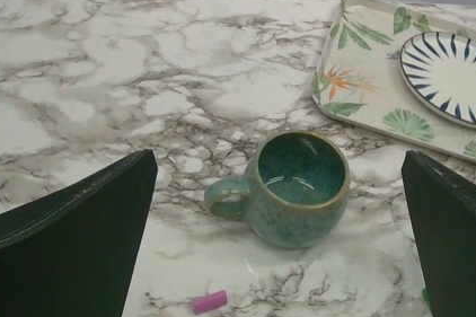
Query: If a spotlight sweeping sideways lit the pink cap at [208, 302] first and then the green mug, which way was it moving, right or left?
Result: right
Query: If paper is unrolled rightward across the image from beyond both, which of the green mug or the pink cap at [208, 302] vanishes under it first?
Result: the pink cap
